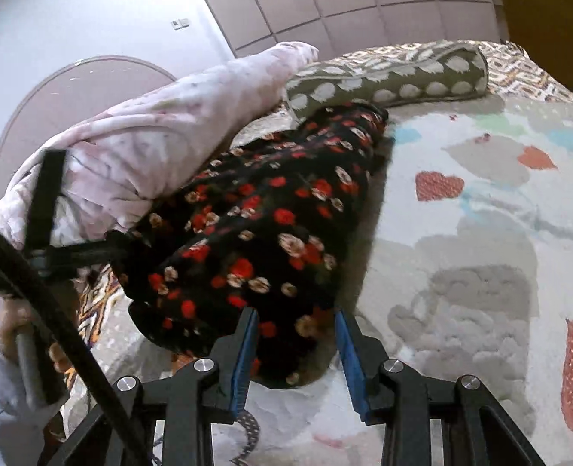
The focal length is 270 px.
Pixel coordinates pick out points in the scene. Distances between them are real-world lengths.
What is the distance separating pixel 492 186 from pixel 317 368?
0.27 m

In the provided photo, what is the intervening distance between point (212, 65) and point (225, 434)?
2.28 meters

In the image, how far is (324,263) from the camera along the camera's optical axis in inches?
7.28

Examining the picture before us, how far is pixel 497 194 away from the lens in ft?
0.71

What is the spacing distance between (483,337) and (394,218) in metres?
0.15

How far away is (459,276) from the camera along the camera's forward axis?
0.605ft

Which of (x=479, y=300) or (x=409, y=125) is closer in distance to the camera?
(x=479, y=300)

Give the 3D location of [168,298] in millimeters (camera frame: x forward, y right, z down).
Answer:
(186, -92, 50)

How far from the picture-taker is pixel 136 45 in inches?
46.17

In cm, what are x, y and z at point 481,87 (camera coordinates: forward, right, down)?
(33.7, 35.9, -28.0)

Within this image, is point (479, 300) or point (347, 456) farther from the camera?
point (479, 300)

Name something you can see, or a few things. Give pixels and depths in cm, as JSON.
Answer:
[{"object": "bedspread", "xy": [492, 250], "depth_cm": 18.2}]

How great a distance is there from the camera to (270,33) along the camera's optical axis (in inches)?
66.61

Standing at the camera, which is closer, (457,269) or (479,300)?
(479,300)

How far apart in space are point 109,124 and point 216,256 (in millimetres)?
448

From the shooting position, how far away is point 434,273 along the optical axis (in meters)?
0.20

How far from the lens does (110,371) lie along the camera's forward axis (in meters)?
0.26

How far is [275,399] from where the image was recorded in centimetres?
17.8
